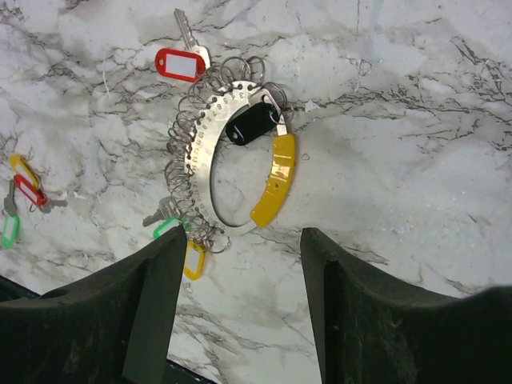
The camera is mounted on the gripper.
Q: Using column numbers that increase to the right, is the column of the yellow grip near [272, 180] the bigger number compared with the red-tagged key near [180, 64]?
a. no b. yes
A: b
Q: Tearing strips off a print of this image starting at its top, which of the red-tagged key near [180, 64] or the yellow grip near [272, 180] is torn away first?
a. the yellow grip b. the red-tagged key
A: b
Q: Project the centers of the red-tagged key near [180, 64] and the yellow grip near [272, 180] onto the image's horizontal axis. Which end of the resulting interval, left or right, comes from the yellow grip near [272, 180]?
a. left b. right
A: b
